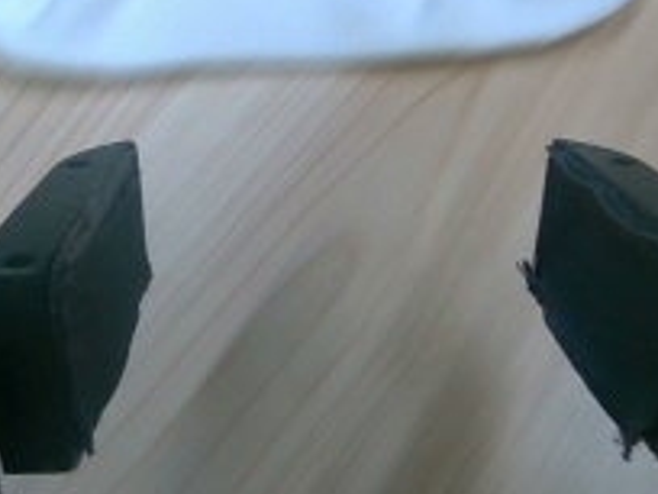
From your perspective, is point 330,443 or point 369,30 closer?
point 330,443

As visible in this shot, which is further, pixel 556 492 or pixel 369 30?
pixel 369 30

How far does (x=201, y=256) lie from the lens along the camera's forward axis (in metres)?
0.130

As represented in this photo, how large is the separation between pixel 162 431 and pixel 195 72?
0.240 ft

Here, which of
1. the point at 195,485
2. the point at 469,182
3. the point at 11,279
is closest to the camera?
the point at 11,279

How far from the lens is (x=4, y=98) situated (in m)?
0.143

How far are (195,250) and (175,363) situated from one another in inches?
0.84

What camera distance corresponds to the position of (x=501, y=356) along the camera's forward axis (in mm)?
123

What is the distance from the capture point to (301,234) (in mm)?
132

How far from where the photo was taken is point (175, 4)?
0.498ft

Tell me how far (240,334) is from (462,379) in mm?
39

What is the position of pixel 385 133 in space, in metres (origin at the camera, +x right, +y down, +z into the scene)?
(0.011, -0.023, 0.140)

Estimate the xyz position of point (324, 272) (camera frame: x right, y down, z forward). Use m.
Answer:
(-0.001, 0.005, 0.129)

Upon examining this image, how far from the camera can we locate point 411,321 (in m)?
0.125

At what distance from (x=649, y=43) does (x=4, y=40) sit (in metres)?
0.139

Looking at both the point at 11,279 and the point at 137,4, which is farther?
the point at 137,4

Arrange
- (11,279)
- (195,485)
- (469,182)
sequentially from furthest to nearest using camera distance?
1. (469,182)
2. (195,485)
3. (11,279)

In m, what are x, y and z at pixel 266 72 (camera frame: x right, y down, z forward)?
(-0.013, -0.037, 0.146)

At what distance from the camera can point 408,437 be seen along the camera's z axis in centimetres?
11.8

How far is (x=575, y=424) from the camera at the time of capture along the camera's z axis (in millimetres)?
119

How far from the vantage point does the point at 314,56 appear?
14.7 cm

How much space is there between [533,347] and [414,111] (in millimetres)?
51

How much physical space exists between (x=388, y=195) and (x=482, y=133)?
0.023m
